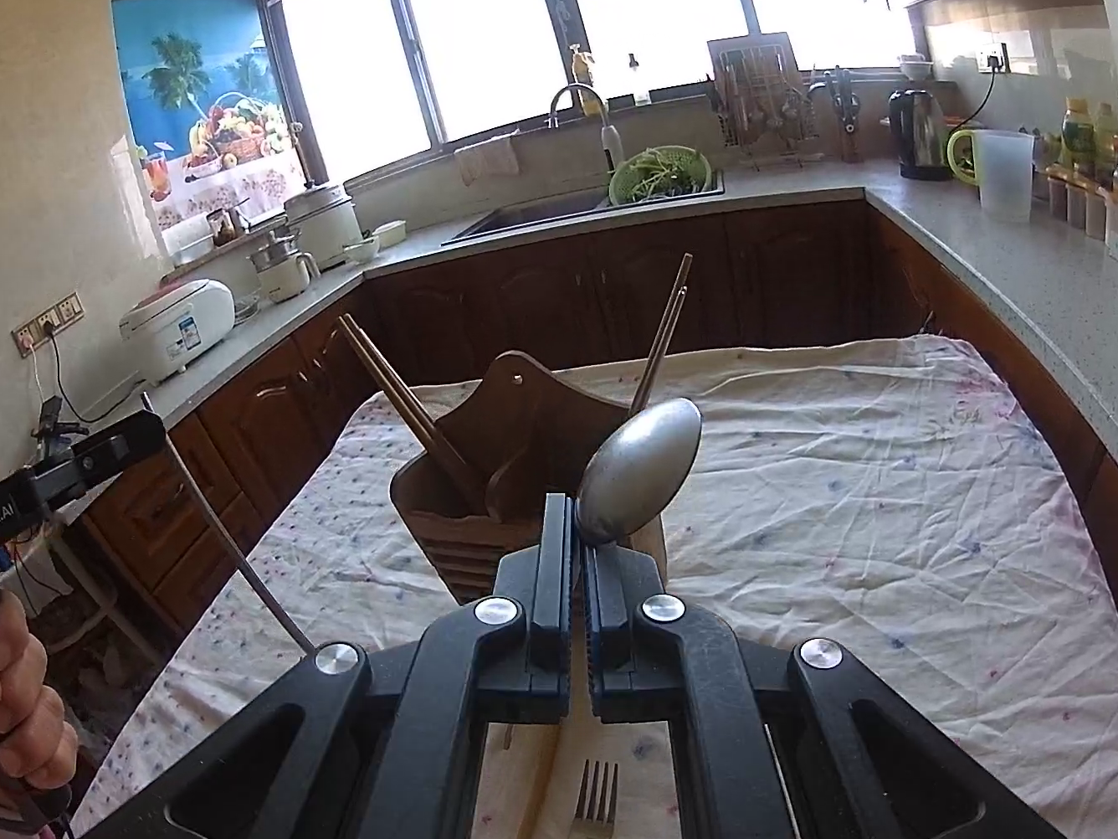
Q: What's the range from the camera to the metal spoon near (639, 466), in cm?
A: Roughly 10.2 centimetres from the viewpoint.
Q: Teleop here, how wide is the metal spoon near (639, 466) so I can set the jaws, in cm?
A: 1.9 centimetres wide.
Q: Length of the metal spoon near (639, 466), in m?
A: Roughly 0.036 metres.
